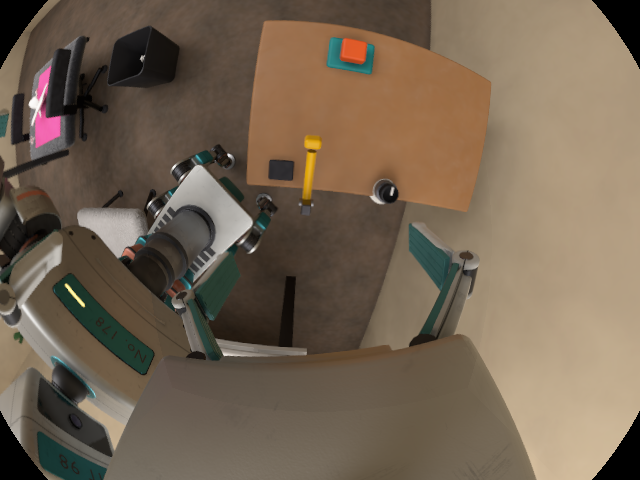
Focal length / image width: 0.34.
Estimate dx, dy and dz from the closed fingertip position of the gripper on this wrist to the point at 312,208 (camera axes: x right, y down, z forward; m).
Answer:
(-0.045, -0.200, 1.143)

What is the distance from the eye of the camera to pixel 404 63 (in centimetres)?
35.2

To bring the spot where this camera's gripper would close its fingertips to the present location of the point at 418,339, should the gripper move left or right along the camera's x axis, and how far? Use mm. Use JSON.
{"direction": "right", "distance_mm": 28}

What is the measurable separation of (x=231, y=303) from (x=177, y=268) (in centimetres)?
123.4

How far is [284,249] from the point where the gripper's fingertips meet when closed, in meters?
1.28

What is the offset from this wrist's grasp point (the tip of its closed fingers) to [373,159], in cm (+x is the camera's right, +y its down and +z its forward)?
(12.0, -18.9, 28.4)

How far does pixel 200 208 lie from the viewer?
27.45 inches

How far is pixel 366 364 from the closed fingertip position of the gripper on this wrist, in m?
0.13

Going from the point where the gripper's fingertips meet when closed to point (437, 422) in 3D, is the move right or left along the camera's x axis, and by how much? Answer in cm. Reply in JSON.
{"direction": "right", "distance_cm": 2.3}

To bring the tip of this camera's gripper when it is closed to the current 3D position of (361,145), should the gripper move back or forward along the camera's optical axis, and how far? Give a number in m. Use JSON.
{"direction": "forward", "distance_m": 0.269}

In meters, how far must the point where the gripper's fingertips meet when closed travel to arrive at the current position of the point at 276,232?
1.23

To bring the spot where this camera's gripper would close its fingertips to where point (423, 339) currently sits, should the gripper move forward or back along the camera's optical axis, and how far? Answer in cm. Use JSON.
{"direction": "back", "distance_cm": 12.0}

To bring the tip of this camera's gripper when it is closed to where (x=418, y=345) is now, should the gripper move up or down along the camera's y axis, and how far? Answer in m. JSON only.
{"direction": "down", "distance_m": 0.018}

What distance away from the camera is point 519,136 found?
44.7 cm

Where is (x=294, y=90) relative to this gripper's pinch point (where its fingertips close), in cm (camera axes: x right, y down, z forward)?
(-5.3, -32.0, 20.7)

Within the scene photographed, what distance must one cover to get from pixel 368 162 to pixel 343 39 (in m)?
0.28

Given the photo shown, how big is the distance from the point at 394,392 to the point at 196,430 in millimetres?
46

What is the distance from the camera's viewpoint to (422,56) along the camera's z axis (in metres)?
0.34

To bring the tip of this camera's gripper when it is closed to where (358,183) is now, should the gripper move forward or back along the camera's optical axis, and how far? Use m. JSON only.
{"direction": "forward", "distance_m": 0.308}

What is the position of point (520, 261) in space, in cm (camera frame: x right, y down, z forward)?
(62.2, 6.7, 47.4)
